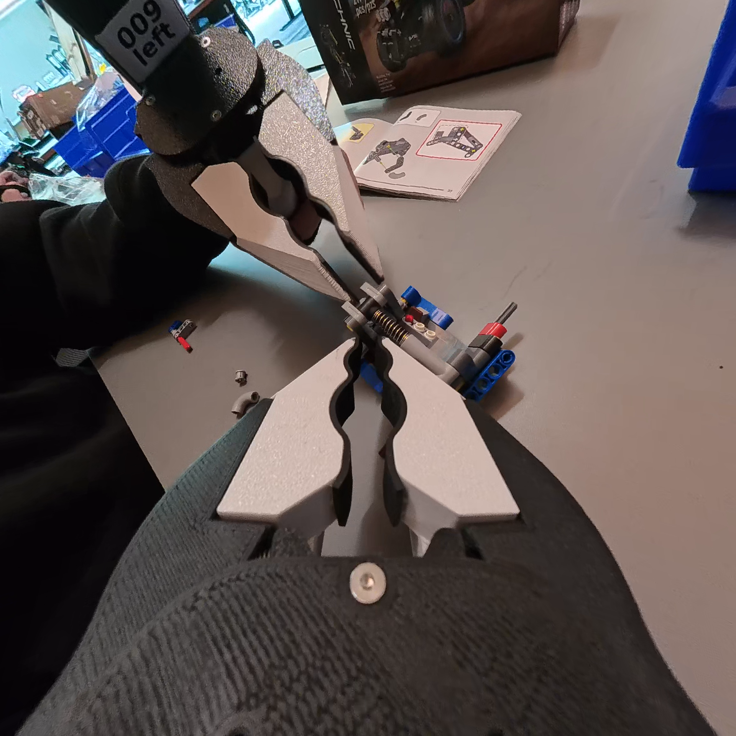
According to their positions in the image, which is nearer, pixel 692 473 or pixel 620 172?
pixel 692 473

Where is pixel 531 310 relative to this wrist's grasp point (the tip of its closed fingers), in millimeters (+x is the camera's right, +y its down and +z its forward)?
(90, -17, 17)

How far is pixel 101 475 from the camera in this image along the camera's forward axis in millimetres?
237

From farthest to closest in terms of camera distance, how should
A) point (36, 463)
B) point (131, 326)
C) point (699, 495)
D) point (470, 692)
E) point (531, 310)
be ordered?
point (131, 326), point (36, 463), point (531, 310), point (699, 495), point (470, 692)

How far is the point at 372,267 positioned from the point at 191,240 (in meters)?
0.231

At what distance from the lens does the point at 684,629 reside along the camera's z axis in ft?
0.320

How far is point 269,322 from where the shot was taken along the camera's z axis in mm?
258

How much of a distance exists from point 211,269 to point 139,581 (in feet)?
1.157

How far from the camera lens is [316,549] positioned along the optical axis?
0.142m

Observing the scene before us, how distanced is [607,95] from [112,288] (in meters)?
0.443

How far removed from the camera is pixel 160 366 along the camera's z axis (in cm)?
29.2

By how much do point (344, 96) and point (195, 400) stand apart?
0.420 m

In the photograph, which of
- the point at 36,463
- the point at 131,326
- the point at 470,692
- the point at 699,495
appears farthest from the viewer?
the point at 131,326

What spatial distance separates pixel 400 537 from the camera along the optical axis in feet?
0.468

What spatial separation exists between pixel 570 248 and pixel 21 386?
1.450 ft

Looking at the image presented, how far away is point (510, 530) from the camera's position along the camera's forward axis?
6.1 centimetres

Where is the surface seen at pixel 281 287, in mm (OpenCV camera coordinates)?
(-78, -72, 276)

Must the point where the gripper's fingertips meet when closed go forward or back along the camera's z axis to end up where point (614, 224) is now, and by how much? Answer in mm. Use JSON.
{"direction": "forward", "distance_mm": 22}

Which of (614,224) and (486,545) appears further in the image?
(614,224)

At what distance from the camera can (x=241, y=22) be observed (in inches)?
113.19

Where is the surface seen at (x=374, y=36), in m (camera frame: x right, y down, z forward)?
(0.007, -0.345, 0.322)

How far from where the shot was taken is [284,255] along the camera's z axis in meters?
0.146

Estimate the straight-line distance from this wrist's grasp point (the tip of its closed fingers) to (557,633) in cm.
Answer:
12.3

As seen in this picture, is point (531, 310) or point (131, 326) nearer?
point (531, 310)

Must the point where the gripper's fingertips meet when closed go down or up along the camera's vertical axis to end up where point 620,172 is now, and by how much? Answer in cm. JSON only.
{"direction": "up", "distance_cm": 10.5}

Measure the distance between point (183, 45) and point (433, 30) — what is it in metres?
0.261

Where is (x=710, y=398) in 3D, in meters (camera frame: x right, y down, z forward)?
(0.135, 0.012, 0.122)
